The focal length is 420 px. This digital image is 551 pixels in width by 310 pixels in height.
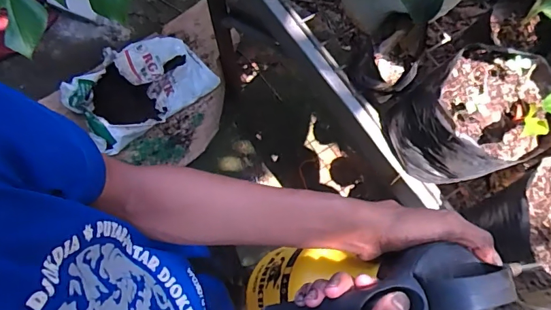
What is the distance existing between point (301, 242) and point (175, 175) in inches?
5.14

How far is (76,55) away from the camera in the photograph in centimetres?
153.3

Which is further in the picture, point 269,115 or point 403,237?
point 269,115

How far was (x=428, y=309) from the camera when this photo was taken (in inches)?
11.29

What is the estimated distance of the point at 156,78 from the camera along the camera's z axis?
56.15 inches

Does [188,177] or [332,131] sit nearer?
[188,177]

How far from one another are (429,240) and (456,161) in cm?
21.6

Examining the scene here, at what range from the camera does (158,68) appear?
4.686 feet

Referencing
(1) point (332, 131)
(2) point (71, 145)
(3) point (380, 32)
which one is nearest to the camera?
(2) point (71, 145)

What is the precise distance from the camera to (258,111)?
146.9 centimetres

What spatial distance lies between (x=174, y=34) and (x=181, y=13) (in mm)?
77

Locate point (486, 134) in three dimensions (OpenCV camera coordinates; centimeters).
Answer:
(24.5, -2.4, 49.0)

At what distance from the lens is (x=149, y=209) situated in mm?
383

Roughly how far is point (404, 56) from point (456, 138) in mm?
159

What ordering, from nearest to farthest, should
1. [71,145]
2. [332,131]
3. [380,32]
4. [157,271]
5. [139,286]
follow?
[71,145] → [139,286] → [157,271] → [380,32] → [332,131]

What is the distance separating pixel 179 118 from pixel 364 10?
948mm

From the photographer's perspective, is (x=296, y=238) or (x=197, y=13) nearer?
(x=296, y=238)

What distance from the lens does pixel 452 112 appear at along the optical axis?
19.42 inches

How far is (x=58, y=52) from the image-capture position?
1.522m

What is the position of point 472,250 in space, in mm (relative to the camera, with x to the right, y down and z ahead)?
(155, 75, 330)

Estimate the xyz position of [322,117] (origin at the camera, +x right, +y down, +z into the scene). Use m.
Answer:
(0.159, -0.126, 1.432)

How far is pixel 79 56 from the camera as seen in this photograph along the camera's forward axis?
1.535 metres

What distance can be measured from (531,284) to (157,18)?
1.426 meters
